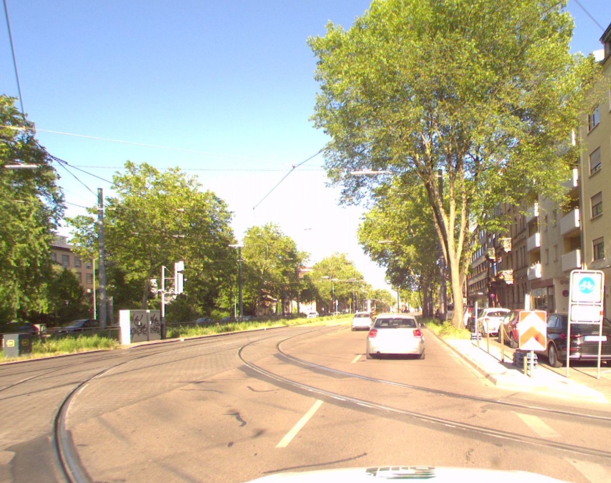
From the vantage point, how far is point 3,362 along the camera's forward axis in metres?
15.5

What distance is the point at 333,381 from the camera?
848 centimetres

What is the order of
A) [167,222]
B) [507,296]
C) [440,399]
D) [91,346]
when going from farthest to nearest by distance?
1. [507,296]
2. [167,222]
3. [91,346]
4. [440,399]

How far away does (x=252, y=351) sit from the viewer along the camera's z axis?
16.0 meters

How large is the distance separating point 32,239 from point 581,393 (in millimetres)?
55374

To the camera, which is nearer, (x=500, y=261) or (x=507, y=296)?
(x=507, y=296)

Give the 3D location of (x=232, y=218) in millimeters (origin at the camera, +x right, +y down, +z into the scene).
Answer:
(-8428, -2483, 57432)

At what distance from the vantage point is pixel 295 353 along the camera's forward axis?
14.6 meters

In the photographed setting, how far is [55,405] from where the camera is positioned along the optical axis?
7508 millimetres

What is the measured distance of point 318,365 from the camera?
36.8ft

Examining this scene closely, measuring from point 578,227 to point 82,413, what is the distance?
30238 millimetres

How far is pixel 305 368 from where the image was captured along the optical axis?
10660 mm

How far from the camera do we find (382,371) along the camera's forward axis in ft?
31.3

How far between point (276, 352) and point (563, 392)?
10.3 metres

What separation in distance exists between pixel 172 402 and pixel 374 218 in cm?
4463

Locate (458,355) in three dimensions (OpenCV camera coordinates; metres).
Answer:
(4.69, 3.43, 12.26)

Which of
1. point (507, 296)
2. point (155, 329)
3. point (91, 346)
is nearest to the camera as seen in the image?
point (91, 346)

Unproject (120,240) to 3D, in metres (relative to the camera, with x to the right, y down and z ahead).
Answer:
(-16.09, 0.24, 43.65)

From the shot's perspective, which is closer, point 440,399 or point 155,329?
point 440,399

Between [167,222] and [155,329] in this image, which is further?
[167,222]

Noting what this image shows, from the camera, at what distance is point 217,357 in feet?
46.9

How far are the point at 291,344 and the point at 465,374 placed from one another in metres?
11.0

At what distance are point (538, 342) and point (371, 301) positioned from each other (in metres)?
70.5
